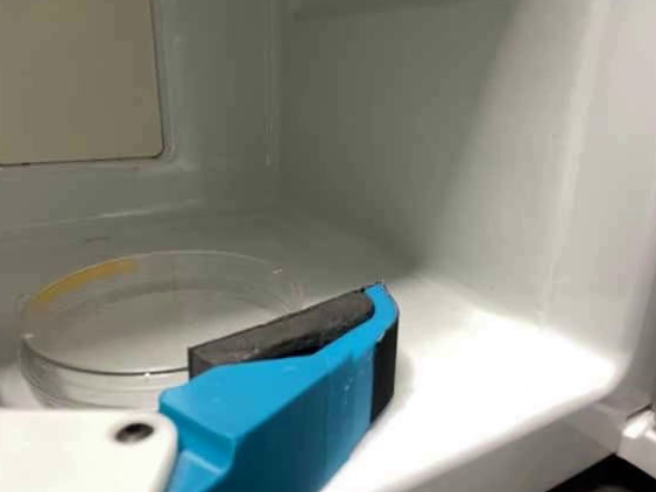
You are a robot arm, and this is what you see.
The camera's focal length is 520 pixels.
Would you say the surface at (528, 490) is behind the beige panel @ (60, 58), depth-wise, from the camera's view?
no
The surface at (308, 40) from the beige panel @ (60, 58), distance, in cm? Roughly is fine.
14 centimetres
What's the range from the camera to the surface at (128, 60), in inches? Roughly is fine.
12 inches
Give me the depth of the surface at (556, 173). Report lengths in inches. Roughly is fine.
7 inches
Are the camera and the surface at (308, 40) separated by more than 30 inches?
no
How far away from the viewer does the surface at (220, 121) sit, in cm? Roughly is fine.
34 centimetres
